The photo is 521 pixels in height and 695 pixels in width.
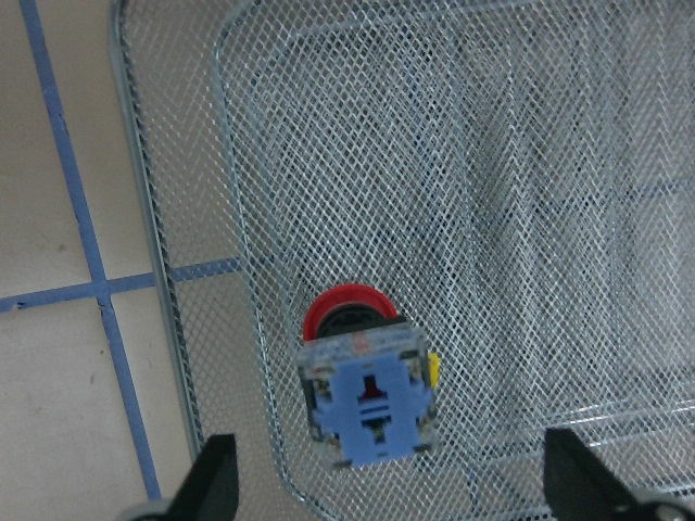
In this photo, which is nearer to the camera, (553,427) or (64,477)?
(553,427)

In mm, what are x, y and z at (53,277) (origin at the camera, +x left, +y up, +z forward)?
(207, -14, 346)

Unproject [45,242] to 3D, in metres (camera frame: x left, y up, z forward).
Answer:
(0.211, 0.010, 0.342)

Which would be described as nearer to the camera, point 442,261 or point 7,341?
point 442,261

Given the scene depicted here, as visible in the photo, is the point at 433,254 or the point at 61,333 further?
the point at 61,333

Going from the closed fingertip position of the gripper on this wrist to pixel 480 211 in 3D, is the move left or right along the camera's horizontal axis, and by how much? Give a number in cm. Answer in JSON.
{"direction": "right", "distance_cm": 7.2}

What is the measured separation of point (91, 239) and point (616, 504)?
1.115 feet

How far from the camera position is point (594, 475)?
0.12m

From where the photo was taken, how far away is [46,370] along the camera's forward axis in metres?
0.36

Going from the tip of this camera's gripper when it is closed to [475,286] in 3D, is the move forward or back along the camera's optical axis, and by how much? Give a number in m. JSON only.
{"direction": "forward", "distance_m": 0.171}

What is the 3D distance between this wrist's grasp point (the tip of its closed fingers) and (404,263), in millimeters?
180

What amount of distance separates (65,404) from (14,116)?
0.20 meters

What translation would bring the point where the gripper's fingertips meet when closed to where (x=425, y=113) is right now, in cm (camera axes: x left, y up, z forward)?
(-3.4, 15.0, 15.5)

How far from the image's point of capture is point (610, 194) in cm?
33.4

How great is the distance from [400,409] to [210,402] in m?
0.26

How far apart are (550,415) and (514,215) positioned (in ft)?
0.45

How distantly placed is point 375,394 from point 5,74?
13.12 inches

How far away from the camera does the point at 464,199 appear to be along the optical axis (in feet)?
1.07

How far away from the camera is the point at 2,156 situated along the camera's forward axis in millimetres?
332

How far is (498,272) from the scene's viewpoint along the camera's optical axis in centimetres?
33.1

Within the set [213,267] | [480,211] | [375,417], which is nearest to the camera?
[375,417]

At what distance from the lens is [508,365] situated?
335 mm

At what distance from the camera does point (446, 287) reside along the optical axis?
330 millimetres

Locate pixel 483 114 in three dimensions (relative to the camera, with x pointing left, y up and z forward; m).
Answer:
(-0.082, 0.090, 0.316)

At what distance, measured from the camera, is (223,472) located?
0.426 ft

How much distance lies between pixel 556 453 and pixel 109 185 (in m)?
0.32

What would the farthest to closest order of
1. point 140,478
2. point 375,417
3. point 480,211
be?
point 140,478
point 480,211
point 375,417
